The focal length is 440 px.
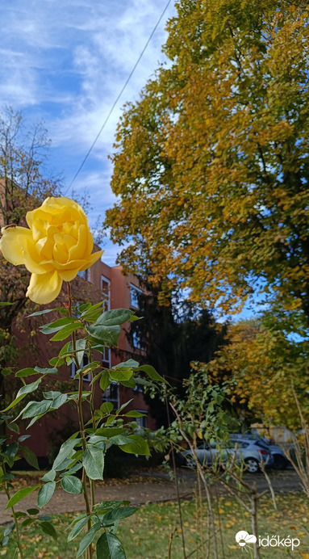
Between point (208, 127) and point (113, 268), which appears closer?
point (208, 127)

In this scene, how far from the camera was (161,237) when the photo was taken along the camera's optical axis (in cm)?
1166

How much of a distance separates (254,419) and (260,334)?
31.1 ft

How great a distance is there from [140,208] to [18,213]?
3.45 metres

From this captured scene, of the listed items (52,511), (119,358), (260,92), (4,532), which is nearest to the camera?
(4,532)

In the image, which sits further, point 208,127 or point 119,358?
point 119,358

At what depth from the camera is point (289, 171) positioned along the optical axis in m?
9.84

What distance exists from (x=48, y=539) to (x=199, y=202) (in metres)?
6.72

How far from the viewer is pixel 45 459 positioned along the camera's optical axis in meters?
15.6

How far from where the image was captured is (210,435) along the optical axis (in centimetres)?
388

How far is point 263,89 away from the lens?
9719 mm

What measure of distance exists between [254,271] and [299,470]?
6886mm

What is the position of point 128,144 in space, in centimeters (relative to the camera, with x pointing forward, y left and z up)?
(1268, 74, 388)

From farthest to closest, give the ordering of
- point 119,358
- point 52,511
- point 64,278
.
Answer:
point 119,358 > point 52,511 > point 64,278

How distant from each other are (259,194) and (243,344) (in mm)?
3943

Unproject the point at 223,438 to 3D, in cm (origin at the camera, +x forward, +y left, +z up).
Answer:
(384, -60, -138)

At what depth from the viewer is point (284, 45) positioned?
8.98m

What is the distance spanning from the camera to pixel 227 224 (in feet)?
33.3

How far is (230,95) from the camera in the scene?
942 centimetres

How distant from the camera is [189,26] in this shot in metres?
12.2

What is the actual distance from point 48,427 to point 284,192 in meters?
12.0

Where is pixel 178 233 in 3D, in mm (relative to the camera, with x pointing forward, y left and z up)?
(10922, -599, 1148)

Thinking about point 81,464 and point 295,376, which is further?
point 295,376
